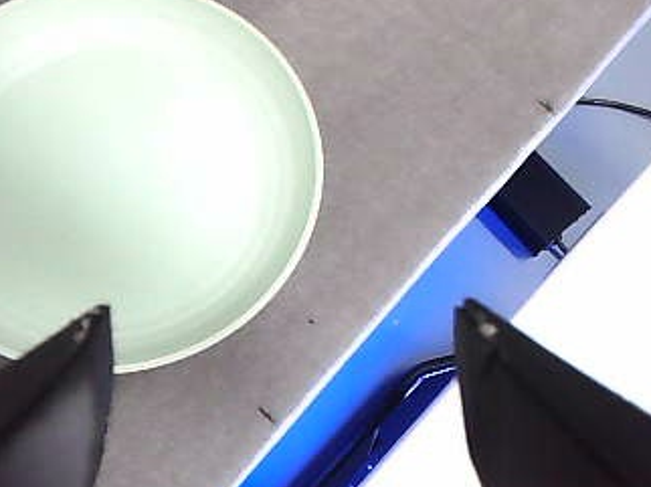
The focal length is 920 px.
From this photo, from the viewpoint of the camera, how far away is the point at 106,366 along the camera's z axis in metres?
0.12

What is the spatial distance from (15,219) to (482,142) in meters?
0.24

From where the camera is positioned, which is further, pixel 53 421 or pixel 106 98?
pixel 106 98

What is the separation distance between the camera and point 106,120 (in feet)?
1.47

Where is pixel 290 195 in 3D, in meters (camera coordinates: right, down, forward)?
(-0.017, -0.023, 0.441)

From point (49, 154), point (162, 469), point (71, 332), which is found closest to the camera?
point (71, 332)

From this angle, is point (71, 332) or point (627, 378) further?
point (627, 378)

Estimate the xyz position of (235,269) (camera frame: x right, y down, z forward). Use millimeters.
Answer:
(-42, 12, 432)

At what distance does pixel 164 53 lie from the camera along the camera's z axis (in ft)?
1.51

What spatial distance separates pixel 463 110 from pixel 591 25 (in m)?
0.09

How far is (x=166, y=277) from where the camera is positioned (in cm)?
42.9

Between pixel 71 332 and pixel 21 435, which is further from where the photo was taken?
pixel 71 332

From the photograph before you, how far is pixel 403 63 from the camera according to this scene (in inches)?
19.24

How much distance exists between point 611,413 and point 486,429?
0.083ft

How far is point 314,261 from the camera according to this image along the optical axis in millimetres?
449

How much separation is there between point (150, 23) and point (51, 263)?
132mm

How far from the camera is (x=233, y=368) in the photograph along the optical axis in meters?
0.43

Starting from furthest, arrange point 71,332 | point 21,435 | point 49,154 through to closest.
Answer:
point 49,154
point 71,332
point 21,435

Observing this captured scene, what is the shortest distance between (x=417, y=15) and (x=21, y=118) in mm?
218

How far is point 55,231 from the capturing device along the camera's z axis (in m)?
0.43

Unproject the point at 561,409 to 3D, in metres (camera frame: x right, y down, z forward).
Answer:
(0.025, 0.017, 0.100)

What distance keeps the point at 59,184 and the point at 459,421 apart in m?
0.22

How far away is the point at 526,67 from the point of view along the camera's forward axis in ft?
1.63
